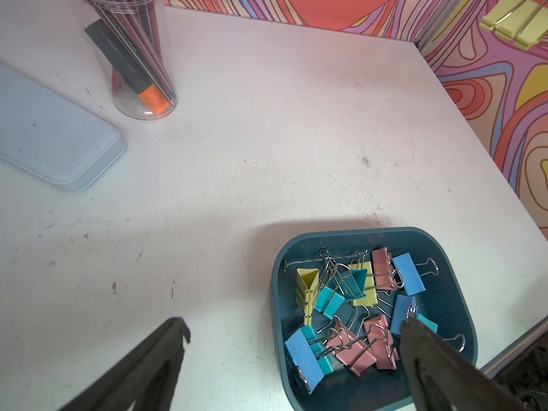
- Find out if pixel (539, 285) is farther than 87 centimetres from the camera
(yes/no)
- no
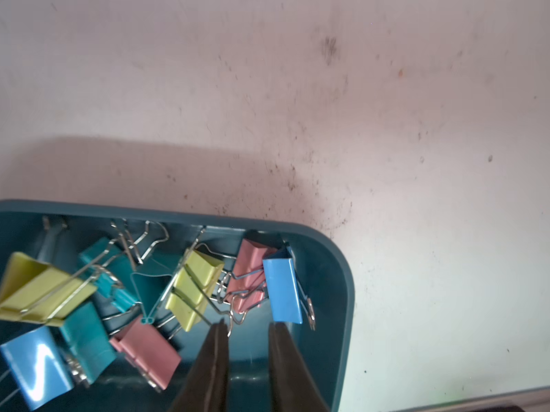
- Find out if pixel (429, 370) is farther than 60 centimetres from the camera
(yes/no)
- no
